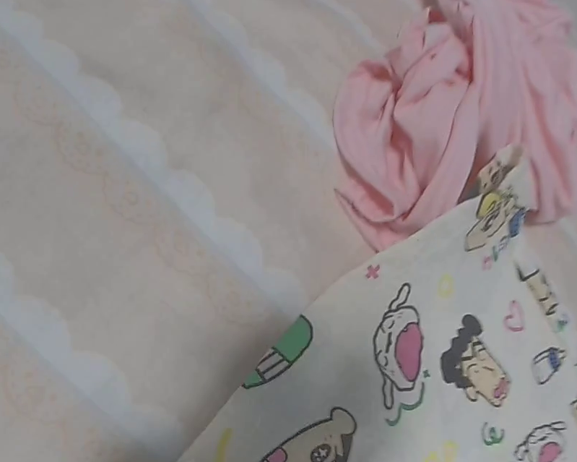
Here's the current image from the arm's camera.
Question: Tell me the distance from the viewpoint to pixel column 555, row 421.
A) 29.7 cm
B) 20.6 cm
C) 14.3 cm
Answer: B) 20.6 cm

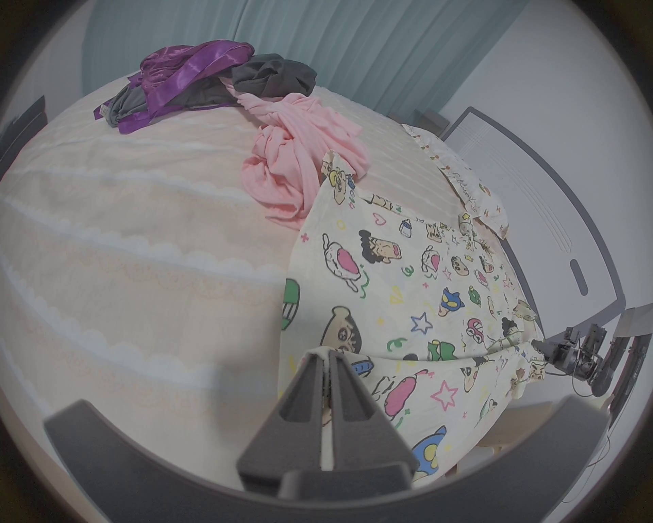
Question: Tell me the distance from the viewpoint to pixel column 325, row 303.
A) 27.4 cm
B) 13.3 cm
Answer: B) 13.3 cm

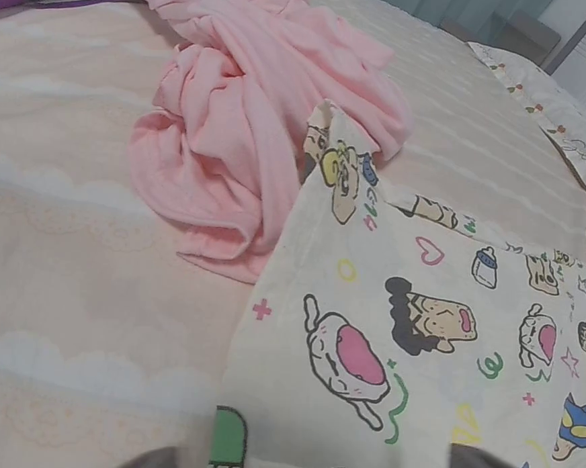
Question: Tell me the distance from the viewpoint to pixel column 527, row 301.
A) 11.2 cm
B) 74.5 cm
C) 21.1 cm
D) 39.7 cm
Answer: C) 21.1 cm

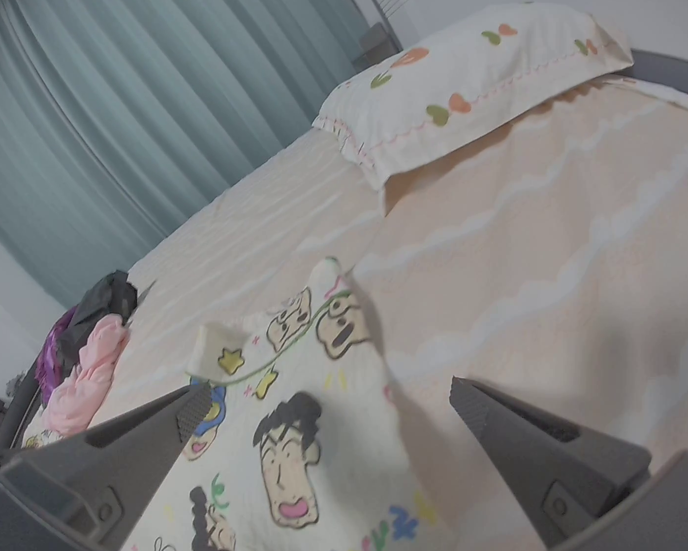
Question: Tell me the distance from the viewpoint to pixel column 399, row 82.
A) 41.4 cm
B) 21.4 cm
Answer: B) 21.4 cm

